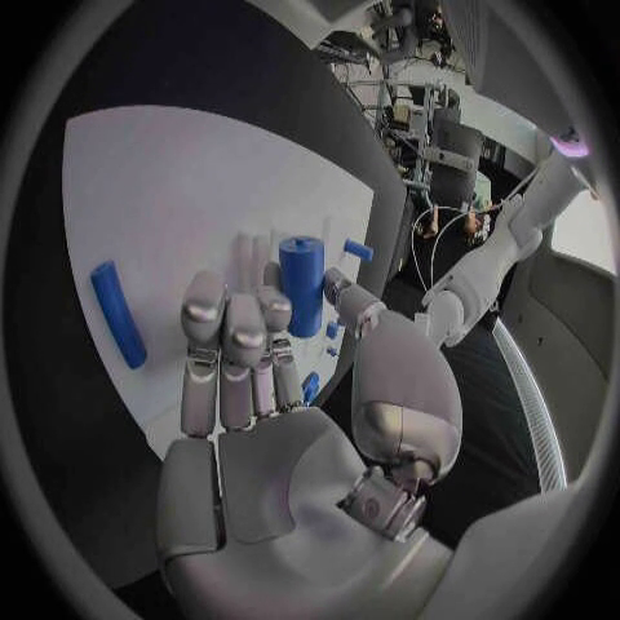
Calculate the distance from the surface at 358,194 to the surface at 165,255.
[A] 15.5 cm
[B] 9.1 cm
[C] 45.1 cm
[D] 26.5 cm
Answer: D
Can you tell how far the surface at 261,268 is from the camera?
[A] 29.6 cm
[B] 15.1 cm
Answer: B
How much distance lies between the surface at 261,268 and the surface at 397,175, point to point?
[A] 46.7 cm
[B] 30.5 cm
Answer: A
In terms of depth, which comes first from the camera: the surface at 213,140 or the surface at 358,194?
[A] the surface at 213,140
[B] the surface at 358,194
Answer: A
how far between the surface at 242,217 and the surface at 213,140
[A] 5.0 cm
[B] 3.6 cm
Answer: A
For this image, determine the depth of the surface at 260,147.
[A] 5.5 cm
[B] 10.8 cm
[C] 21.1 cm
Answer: B
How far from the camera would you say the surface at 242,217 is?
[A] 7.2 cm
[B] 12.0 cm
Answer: B
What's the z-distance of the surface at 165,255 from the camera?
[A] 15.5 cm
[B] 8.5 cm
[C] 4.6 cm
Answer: B
